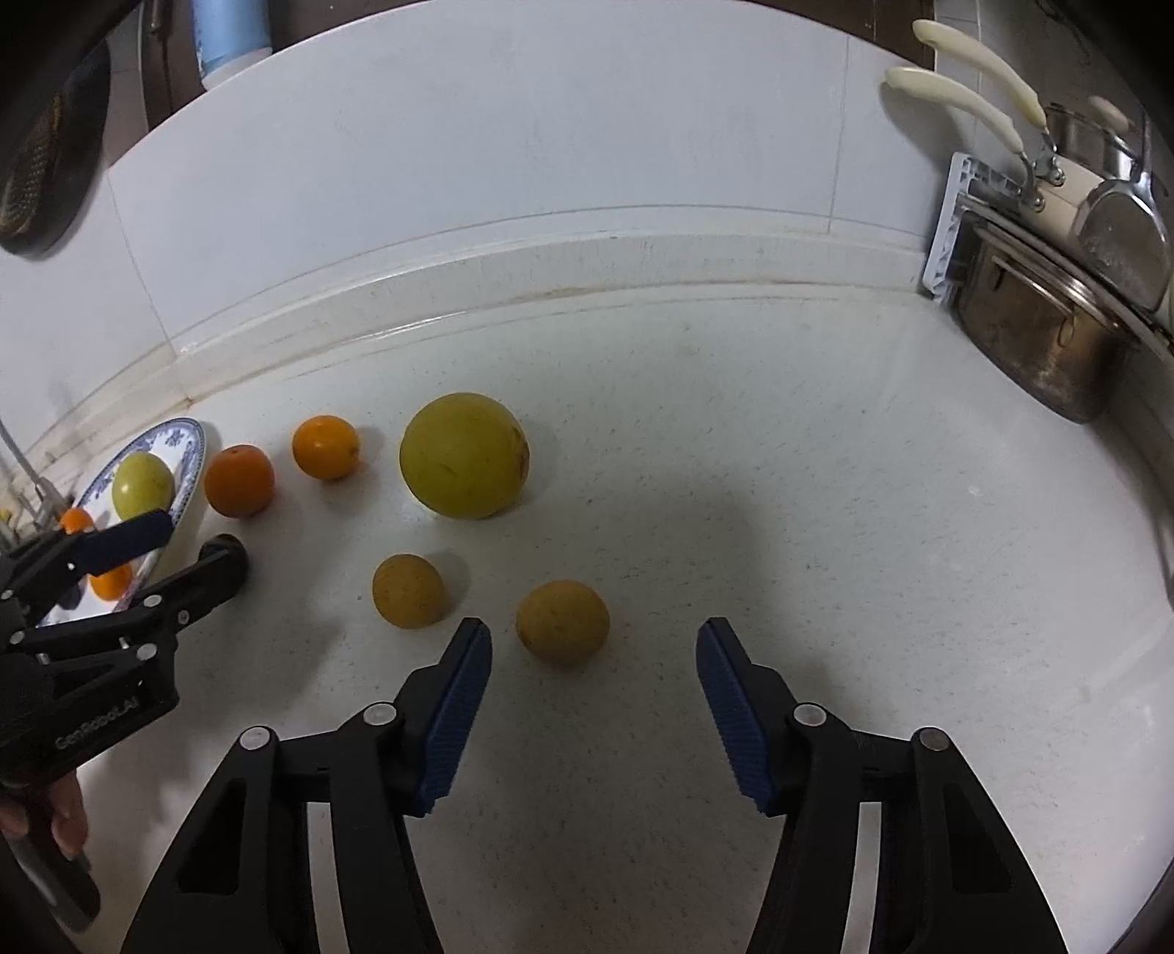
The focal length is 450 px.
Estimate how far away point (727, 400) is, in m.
0.218
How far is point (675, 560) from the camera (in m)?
0.159
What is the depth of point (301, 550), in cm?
16.8
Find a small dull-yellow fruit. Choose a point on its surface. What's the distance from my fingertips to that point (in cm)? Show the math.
Where the fingertips would meet: pixel (597, 627), depth: about 12.9 cm
Small dull-yellow fruit: pixel (562, 622), depth: about 12.2 cm
Forward = object depth - fingertip depth = 12.2 - 12.9 = -0.7 cm
Right of the fingertips: about -1.0 cm
Down from the fingertips: about -0.3 cm
Distance = sqrt(forward^2 + right^2 + down^2) = sqrt((-0.7)^2 + (-1.0)^2 + (-0.3)^2) = 1.3 cm
